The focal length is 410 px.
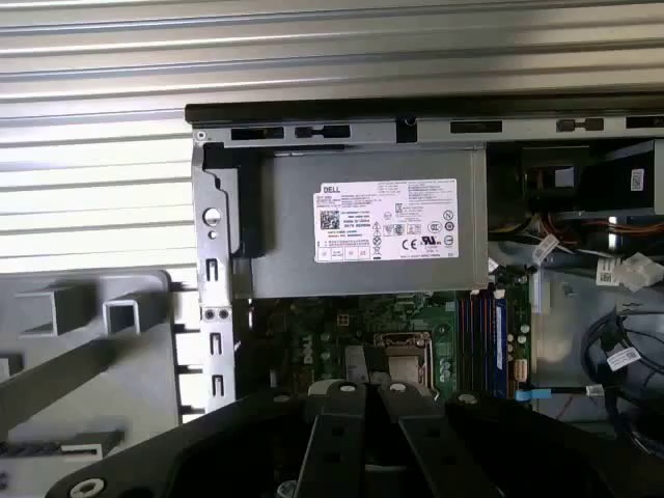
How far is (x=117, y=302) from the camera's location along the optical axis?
0.34 m

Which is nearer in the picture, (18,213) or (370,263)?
(370,263)

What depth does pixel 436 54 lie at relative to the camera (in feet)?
1.19

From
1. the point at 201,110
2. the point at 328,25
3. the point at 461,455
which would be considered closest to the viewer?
the point at 461,455

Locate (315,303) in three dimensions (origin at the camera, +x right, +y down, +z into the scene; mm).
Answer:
(-15, 45, 368)

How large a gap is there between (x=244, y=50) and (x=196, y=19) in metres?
0.05

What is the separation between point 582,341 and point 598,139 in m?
0.25

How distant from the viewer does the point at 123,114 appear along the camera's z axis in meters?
0.37

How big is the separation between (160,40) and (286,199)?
252 mm

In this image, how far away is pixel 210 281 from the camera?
20.9 centimetres

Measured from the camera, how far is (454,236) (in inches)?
8.78

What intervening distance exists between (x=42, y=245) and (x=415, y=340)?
35.7 centimetres

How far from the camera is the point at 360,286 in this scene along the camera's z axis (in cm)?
22.4

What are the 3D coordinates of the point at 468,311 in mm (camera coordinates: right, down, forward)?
(120, 52, 363)

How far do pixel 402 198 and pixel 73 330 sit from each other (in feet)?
1.03

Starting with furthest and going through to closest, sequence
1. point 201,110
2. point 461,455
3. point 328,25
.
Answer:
1. point 328,25
2. point 201,110
3. point 461,455

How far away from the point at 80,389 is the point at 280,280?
28.3cm

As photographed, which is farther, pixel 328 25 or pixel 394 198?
pixel 328 25

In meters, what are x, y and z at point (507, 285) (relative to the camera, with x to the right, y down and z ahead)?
(0.158, 0.029, 0.368)

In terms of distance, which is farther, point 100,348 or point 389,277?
point 100,348

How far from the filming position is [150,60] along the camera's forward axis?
36.6 centimetres

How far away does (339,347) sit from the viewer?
370 millimetres

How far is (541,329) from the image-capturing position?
386mm
